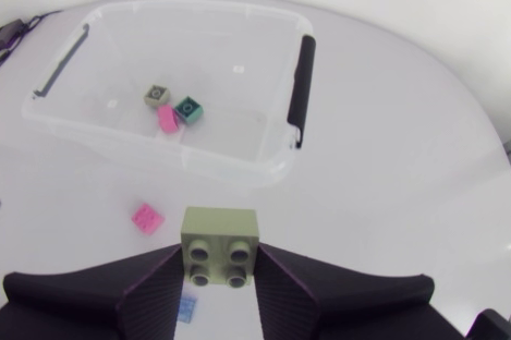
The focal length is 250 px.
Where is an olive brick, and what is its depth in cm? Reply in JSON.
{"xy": [218, 250], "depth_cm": 9.8}
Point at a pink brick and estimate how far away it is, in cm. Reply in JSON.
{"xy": [168, 120], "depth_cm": 35.0}
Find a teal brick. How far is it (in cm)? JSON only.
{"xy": [191, 107], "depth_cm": 35.1}
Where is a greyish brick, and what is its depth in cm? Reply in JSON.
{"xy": [157, 97], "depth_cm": 36.8}
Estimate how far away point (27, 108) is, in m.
0.201
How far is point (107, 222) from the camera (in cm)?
33.7
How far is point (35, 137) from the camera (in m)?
0.399
